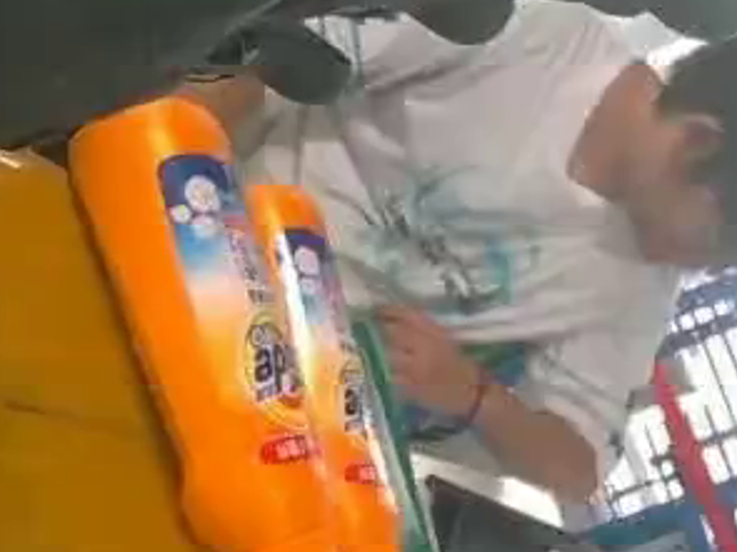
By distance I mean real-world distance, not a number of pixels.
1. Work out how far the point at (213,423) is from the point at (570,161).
About 0.555 metres apart.
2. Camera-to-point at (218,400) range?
Maybe 0.533 metres.
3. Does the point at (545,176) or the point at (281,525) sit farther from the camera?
The point at (545,176), I'd say.
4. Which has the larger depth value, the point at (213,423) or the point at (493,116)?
I think the point at (493,116).
